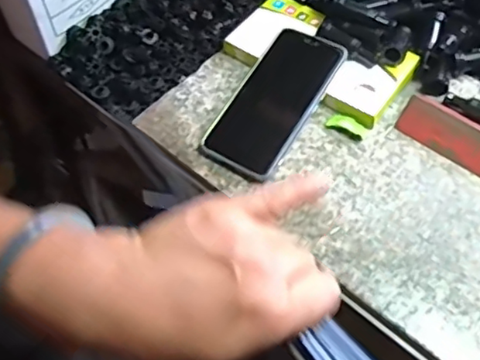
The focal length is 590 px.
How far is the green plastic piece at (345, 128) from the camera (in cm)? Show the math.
Opposite edges: (328, 118), (367, 135)
Real span parallel to the image plane ≈ 4.0 cm
Span in the image = √((367 − 328)² + (135 − 118)²) = 43 px
Distance = focal length × real span ÷ span in the image = 590 × 4.0 ÷ 43 = 54.9 cm
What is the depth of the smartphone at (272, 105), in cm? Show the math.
Opposite edges: (317, 37), (230, 168)
Real span parallel to the image plane ≈ 14.7 cm
Span in the image = √((317 − 230)² + (168 − 37)²) = 157 px
Distance = focal length × real span ÷ span in the image = 590 × 14.7 ÷ 157 = 55.2 cm
